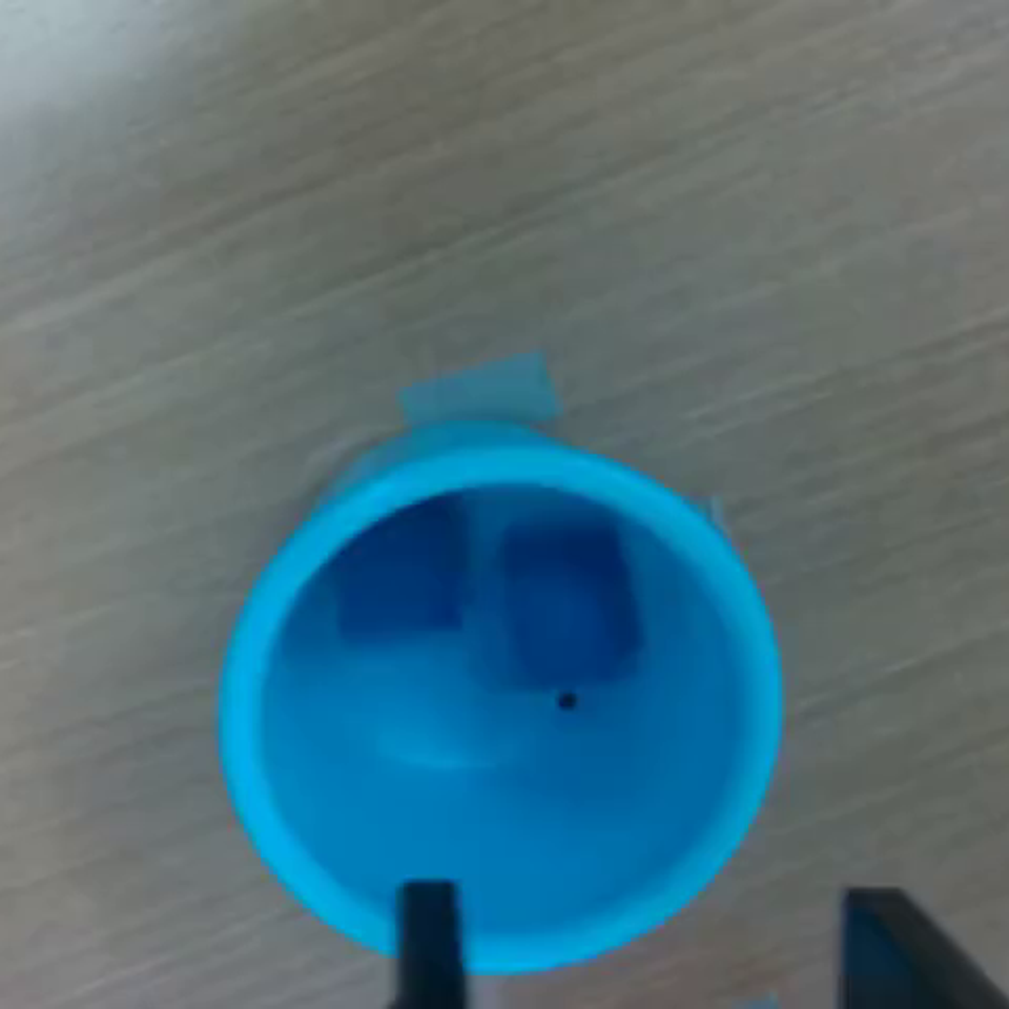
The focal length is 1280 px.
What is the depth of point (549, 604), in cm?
28.6
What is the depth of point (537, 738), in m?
0.301
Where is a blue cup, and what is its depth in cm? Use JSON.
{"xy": [501, 677], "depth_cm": 29.2}
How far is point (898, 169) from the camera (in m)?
0.277
